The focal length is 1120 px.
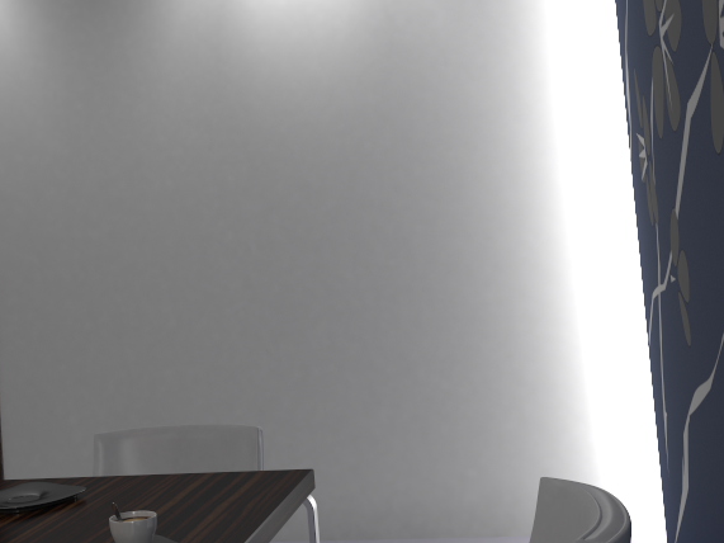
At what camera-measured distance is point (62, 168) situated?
207 inches

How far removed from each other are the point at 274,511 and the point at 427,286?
2859mm

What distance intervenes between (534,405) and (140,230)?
6.39ft

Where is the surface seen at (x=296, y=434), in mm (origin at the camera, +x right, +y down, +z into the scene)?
(-301, 732, 5130)

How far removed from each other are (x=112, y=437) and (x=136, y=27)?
251cm

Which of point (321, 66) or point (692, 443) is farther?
point (321, 66)

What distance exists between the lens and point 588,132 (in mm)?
4911

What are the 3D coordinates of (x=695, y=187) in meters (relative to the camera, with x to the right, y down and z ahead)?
(0.86, -0.22, 2.96)

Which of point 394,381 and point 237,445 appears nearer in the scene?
point 237,445

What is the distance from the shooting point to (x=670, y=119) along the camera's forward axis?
331cm

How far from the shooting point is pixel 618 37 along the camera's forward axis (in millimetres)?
4879

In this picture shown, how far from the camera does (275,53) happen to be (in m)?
5.09

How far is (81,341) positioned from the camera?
17.3 feet

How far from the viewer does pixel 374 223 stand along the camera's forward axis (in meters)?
5.05

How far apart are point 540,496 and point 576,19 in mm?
3084

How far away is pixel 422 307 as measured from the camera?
16.5ft

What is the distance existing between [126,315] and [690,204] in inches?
116

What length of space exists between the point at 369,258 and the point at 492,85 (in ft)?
3.07

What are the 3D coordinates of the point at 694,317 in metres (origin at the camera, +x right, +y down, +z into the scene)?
(0.92, 0.12, 3.23)

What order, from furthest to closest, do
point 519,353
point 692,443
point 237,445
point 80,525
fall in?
point 519,353 > point 692,443 > point 237,445 > point 80,525

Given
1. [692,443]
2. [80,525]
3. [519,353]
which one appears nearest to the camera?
[80,525]

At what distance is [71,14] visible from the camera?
5.23 metres

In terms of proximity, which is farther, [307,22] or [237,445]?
[307,22]
